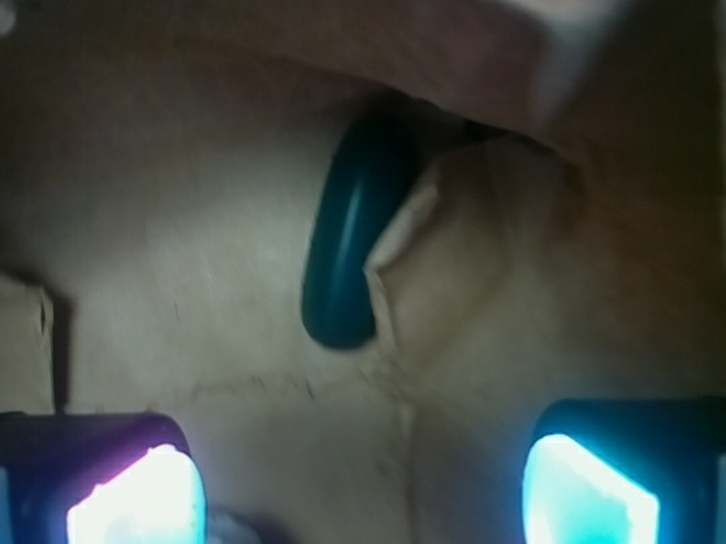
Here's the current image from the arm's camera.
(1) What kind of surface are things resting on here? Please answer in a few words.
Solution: a brown, cardboard-like surface
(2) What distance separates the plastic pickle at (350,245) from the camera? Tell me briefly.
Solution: Maybe 5.1in.
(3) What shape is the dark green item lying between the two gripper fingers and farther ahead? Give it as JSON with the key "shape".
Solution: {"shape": "elongated with rounded ends"}
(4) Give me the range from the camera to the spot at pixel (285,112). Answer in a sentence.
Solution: The spot at pixel (285,112) sits about 5.5in away.
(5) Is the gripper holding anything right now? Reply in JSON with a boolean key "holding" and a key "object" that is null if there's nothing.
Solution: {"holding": false, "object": null}
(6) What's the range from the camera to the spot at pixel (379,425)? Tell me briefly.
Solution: Somewhere near 5.7in.
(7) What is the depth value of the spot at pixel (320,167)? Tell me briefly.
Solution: Close to 5.8in.
